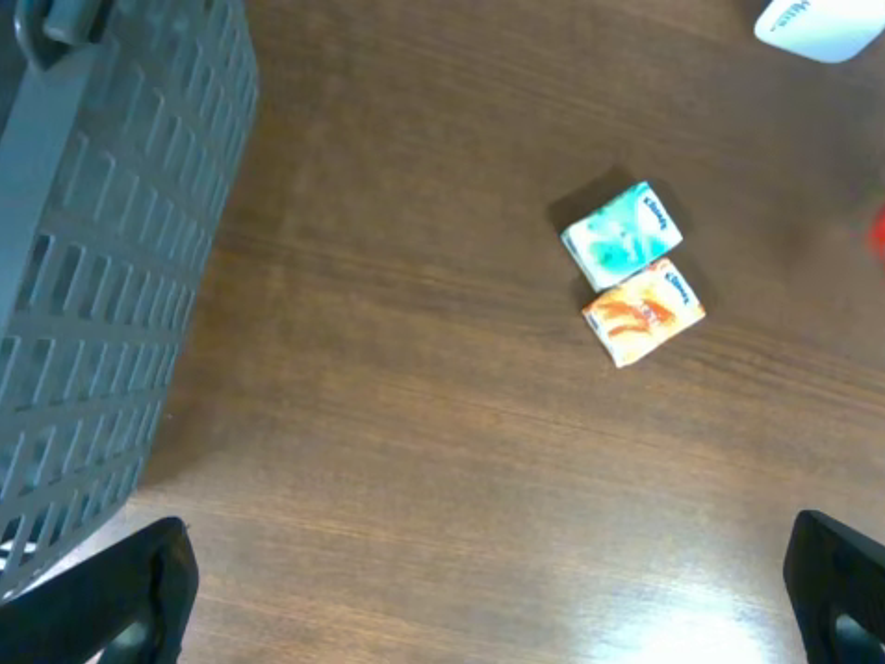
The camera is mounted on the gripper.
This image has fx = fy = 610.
With respect to the fingers, the grey slatted basket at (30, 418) is located on the left.
In the pointing direction, the distance still to close between the jaws and the grey slatted basket is 4.9 in.
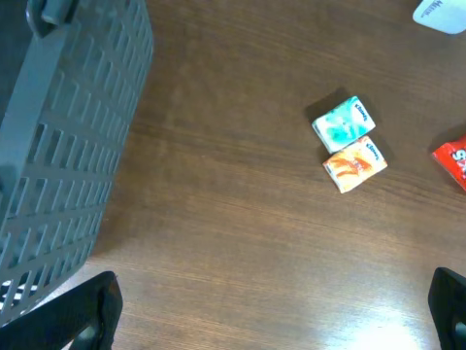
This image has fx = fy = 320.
With respect to the fingers, the grey slatted basket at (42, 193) is located on the left.
In the pointing direction, the distance still to close between the jaws and the grey slatted basket is 4.9 in.
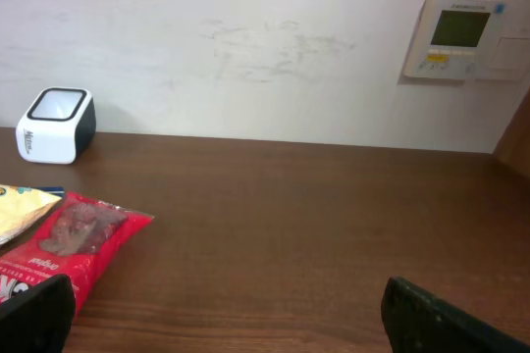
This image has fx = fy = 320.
With respect to the fingers, the glossy red plastic packet is located on the left.
In the pointing direction, the distance still to close between the jaws and the glossy red plastic packet is 6.8 in.
